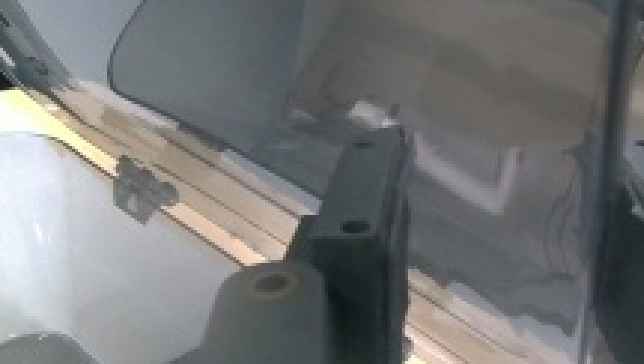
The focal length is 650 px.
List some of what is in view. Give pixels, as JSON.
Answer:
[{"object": "lid", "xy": [439, 7]}]

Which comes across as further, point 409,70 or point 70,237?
point 70,237

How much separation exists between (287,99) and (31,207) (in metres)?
0.185

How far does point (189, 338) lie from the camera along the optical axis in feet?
0.817

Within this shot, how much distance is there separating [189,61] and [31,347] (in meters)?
0.199

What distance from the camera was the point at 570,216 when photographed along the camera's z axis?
0.272 feet

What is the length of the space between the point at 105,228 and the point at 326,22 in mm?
182

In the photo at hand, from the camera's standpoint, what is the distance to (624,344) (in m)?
0.078

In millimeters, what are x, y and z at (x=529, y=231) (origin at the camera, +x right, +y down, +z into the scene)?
(30, 7, 90)

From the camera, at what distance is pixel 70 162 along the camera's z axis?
0.879 feet

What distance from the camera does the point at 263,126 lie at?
14.9 centimetres

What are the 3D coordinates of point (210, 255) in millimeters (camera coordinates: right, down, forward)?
(-35, 23, 221)

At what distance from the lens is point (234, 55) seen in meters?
0.143

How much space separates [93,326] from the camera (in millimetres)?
300

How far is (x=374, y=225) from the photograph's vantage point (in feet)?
0.244

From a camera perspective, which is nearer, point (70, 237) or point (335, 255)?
point (335, 255)
